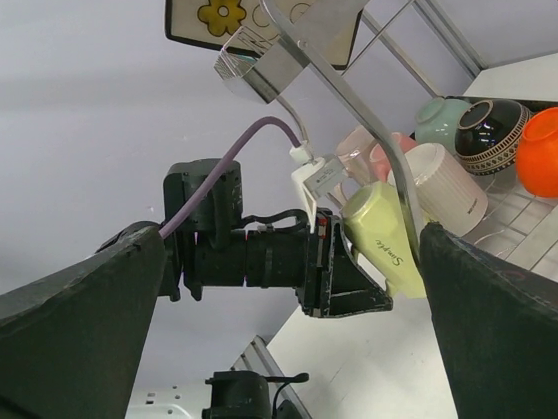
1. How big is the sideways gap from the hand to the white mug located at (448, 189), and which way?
6.9 inches right
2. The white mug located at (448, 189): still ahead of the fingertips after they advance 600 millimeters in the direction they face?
no
